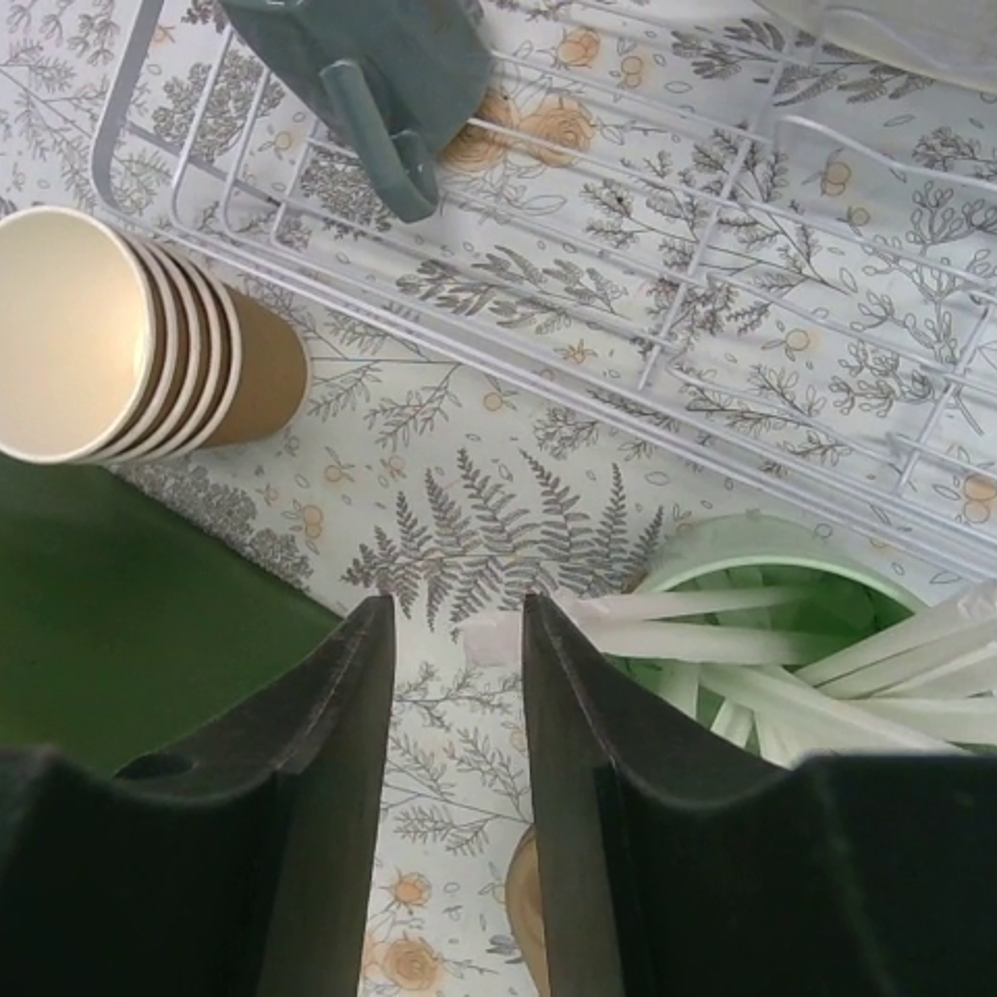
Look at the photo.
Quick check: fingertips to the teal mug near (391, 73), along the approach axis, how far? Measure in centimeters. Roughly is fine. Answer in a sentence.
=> Moving straight along its axis, the tool tip reaches the level of the teal mug near (391, 73) after 23 cm.
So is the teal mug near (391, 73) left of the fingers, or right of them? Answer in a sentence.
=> To bring the tool in line with the teal mug near (391, 73), nudge it left.
